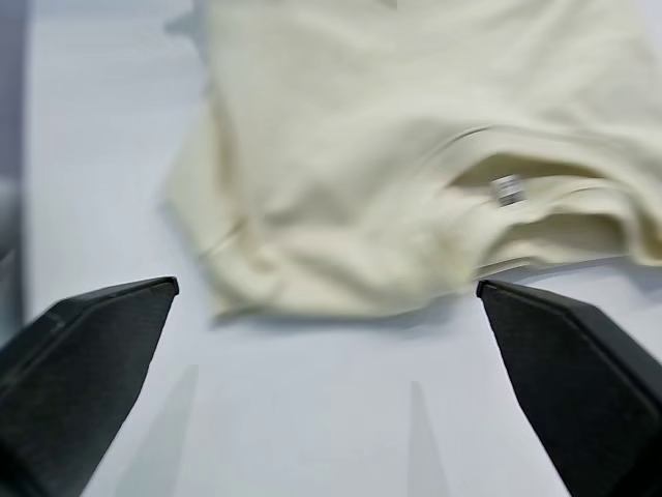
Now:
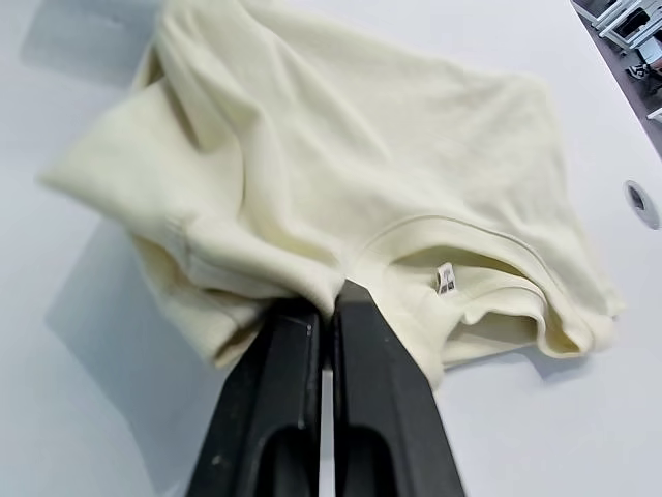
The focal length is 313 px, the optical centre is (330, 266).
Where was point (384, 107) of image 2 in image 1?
[422, 84]
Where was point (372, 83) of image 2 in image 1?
[405, 65]
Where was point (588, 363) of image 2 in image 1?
out of view
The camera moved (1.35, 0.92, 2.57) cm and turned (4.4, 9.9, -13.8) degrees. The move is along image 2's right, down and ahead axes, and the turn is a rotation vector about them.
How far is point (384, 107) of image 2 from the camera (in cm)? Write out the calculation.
Same point in image 1: (422, 84)
Lens distortion: small
With the camera's turn undone = (422, 84) rotated by (-4.4, -9.9, 13.8) degrees = (398, 140)
Shift in y = 140 - 107 = 33 px
Pixels from centre = 140 - 266 = -126 px
Depth = (focal length × move down - pixels from centre × move ahead) / shift = (313 × 0.92 - (-126) × 2.57) / 33 = (287.96 - (-323.82)) / 33 = 611.78 / 33 = 18.5 cm
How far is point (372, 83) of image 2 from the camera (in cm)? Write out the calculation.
Same point in image 1: (405, 65)
Lens distortion: small
With the camera's turn undone = (405, 65) rotated by (-4.4, -9.9, 13.8) degrees = (387, 119)
Shift in y = 119 - 83 = 36 px
Pixels from centre = 119 - 266 = -147 px
Depth = (focal length × move down - pixels from centre × move ahead) / shift = (313 × 0.92 - (-147) × 2.57) / 36 = (287.96 - (-377.79)) / 36 = 665.75 / 36 = 18.5 cm
